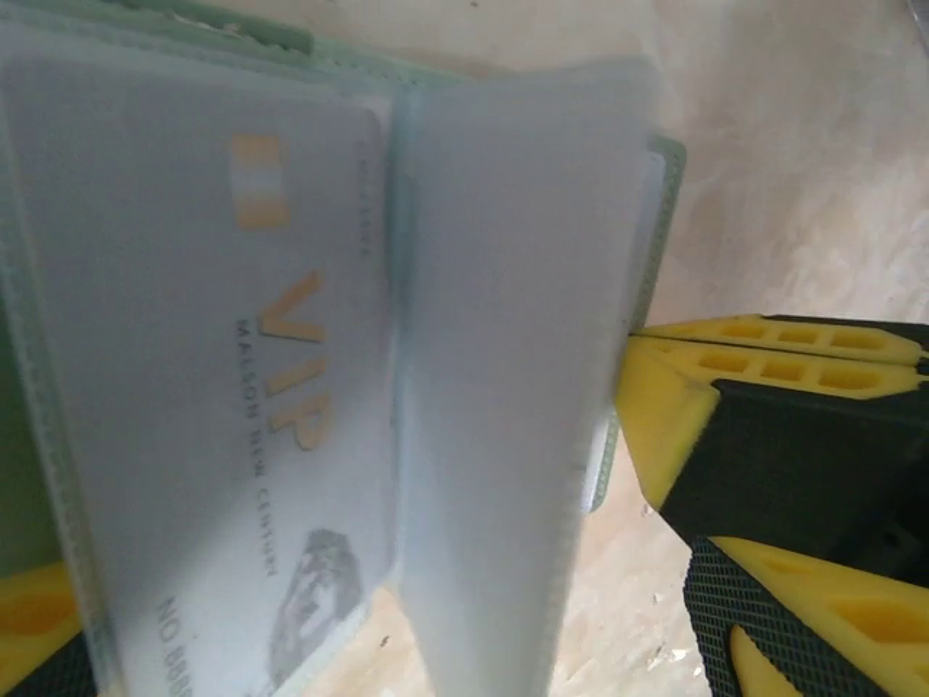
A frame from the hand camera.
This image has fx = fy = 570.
Operator: With respect to the gripper, is the pale VIP card at (214,552) located on the left or on the right?
Robot: left
Operator: In the end effector frame, what up/down move lines me up with the pale VIP card at (214,552)? Measure in cm.
Robot: up by 1.4
Operator: How far off is the pale VIP card at (214,552) from whoever took this picture? Measure in cm. Number only.
Robot: 7.6
